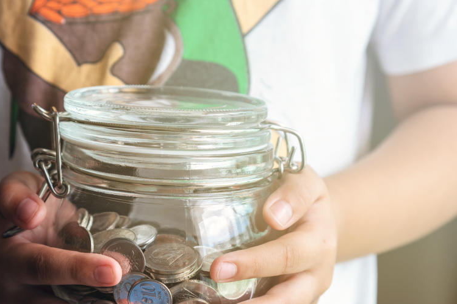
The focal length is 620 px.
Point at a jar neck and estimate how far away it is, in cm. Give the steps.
Location: (166, 158)
Endpoints: (62, 156), (273, 159)
Apparent size = √((273 - 62)² + (159 - 156)²) = 211 px
Real size ≈ 10.3 cm
Depth = focal length · real size / apparent size = 620 · 10.3 / 211 = 30.3 cm
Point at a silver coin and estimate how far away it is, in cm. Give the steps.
Location: (171, 259)
Endpoints: (146, 259), (199, 258)
Apparent size = √((199 - 146)² + (259 - 258)²) = 53 px
Real size ≈ 2.5 cm
Depth = focal length · real size / apparent size = 620 · 2.5 / 53 = 29.2 cm
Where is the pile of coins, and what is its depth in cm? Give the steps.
Location: (147, 272)
Endpoints: (60, 236), (248, 298)
Apparent size = √((248 - 60)² + (298 - 236)²) = 198 px
Real size ≈ 9.3 cm
Depth = focal length · real size / apparent size = 620 · 9.3 / 198 = 29.1 cm
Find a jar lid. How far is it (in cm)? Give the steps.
Location: (165, 107)
Endpoints: (64, 103), (265, 111)
Apparent size = √((265 - 64)² + (111 - 103)²) = 201 px
Real size ≈ 10.0 cm
Depth = focal length · real size / apparent size = 620 · 10.0 / 201 = 30.8 cm
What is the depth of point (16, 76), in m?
0.43
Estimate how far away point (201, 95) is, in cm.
37.9
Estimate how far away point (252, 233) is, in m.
0.32
